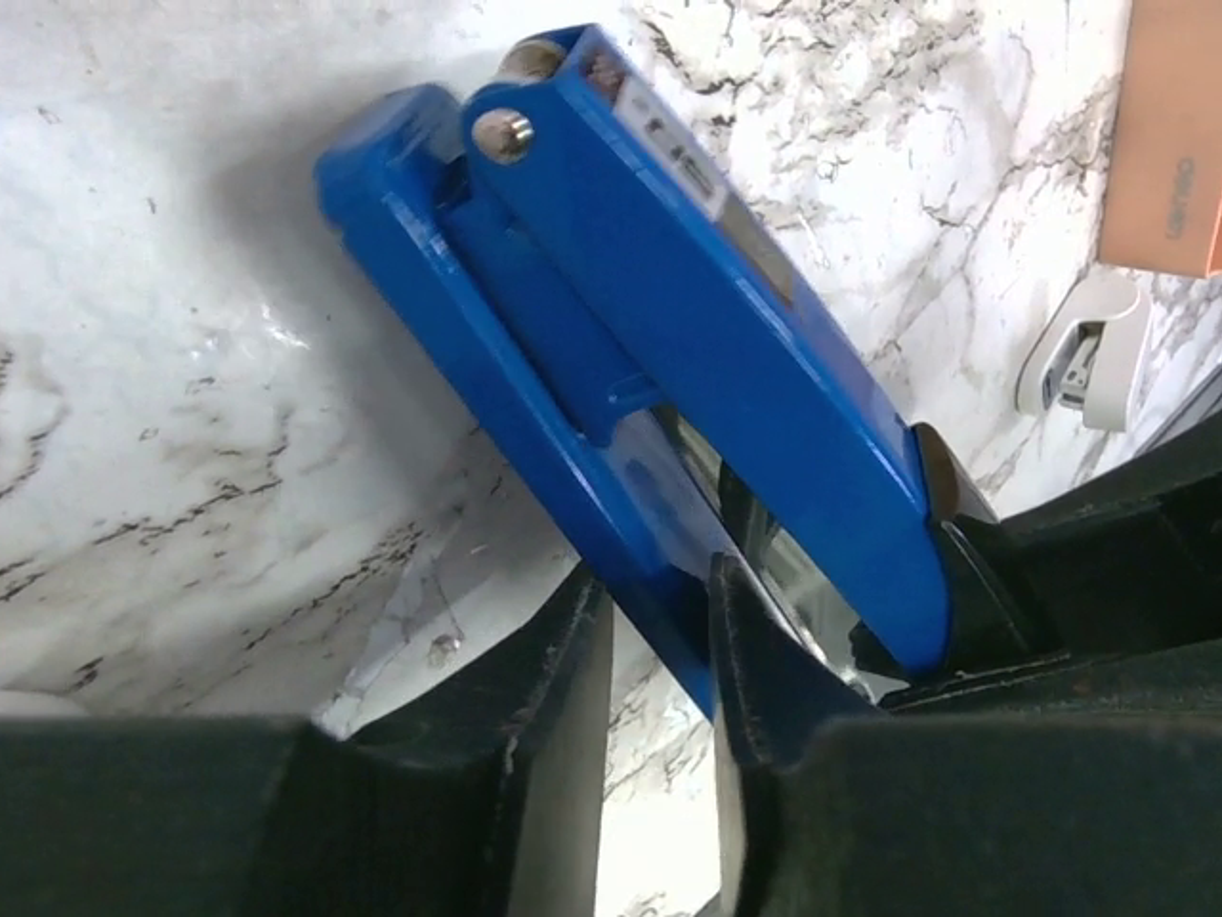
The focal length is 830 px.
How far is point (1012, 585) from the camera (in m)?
0.142
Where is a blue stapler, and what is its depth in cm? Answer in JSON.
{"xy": [594, 287], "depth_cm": 10.5}
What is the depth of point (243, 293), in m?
0.108
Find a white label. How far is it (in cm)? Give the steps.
Position in the image: (661, 134)
Edges: (620, 89), (724, 204)
Size in the image = √((724 − 620)² + (204 − 89)²) = 155 px
Real size ≈ 1.9 cm
Distance from the camera = focal length × real size / size in the image = 830 × 1.9 / 155 = 10.2 cm
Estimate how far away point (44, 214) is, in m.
0.091
